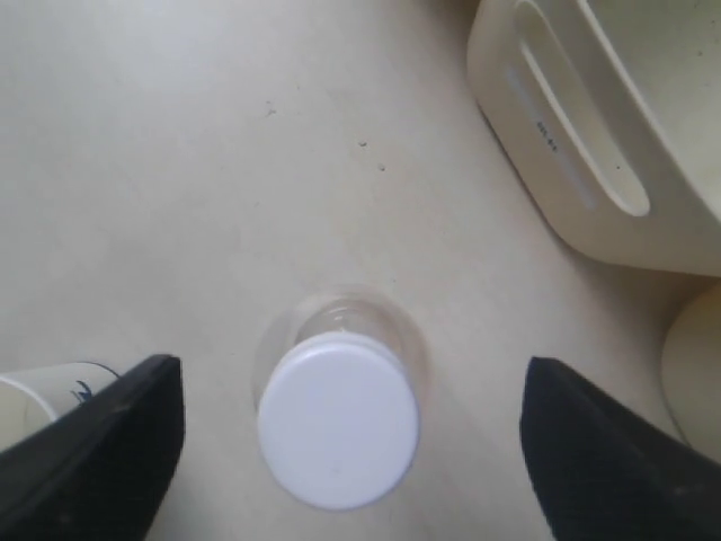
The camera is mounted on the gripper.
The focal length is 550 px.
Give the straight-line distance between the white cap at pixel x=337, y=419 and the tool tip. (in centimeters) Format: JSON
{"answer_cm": 1.3}
